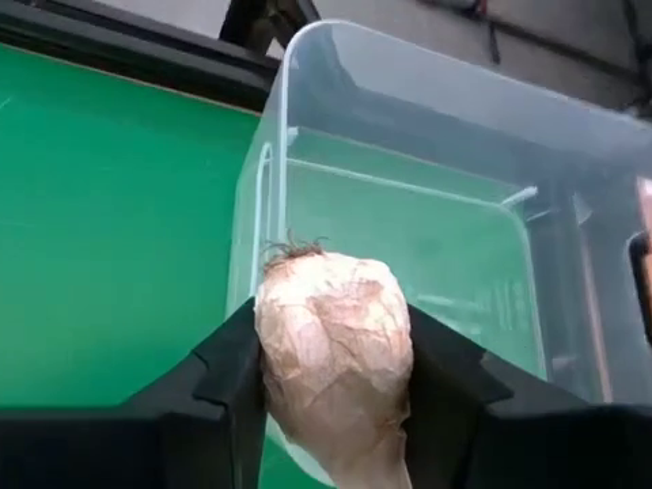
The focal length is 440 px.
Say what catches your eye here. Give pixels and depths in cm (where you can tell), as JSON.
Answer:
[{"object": "papery garlic bulb", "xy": [336, 356], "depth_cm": 8.1}, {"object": "clear plastic bin", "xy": [557, 232]}]

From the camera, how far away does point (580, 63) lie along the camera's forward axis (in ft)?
6.572

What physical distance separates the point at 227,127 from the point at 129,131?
0.048m

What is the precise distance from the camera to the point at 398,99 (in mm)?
194

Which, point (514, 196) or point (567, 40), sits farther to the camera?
point (567, 40)

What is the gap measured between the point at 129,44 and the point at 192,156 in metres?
0.061

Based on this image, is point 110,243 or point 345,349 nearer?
point 345,349

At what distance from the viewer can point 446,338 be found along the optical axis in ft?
0.266

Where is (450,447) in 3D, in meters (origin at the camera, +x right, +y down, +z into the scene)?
(0.020, 0.033, 0.073)

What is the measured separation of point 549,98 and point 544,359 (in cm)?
13.9

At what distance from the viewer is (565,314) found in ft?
0.835

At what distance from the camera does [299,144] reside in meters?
0.224

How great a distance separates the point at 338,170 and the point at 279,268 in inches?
6.07

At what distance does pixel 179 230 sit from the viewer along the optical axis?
0.195m

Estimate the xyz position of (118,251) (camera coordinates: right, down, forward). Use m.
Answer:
(-0.089, 0.003, 0.181)

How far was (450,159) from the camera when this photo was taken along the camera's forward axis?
24.5 centimetres

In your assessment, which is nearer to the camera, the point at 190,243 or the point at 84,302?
the point at 84,302

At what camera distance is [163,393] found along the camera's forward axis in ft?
0.198
